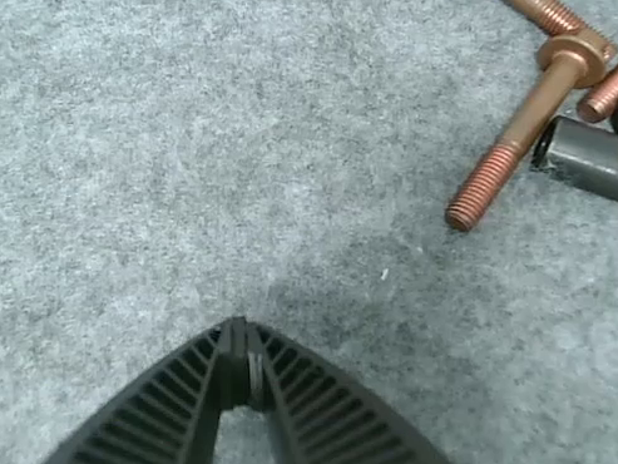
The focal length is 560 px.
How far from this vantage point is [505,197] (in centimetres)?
17.6

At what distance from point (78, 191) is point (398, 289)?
103 mm

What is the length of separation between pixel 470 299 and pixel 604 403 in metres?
0.043

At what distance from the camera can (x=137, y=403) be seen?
98 millimetres

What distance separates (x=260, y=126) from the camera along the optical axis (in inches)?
7.25

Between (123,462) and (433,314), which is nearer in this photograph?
(123,462)

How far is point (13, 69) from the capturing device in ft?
0.628

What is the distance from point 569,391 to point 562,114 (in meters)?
0.087

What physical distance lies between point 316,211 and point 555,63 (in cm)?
8.9

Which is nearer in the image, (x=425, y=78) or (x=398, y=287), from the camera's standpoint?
(x=398, y=287)

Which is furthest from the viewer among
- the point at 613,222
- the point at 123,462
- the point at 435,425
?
the point at 613,222

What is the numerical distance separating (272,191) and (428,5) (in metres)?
0.090

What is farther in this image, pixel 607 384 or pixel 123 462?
pixel 607 384

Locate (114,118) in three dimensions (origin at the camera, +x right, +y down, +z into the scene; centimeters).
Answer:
(-6.4, -3.7, 18.5)

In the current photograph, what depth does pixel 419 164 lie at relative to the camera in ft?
0.589

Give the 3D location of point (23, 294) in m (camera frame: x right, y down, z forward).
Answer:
(-0.084, 0.018, 0.162)

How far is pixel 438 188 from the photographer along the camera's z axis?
0.177m

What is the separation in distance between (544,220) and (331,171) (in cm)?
6.5

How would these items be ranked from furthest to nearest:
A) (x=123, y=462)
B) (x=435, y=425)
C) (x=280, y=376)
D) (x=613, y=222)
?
(x=613, y=222) > (x=435, y=425) > (x=280, y=376) > (x=123, y=462)

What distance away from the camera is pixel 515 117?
0.583ft

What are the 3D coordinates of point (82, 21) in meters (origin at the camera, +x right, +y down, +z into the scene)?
(-0.081, -0.075, 0.200)

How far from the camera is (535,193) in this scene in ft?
0.579

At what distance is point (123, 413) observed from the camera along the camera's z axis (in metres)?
0.094
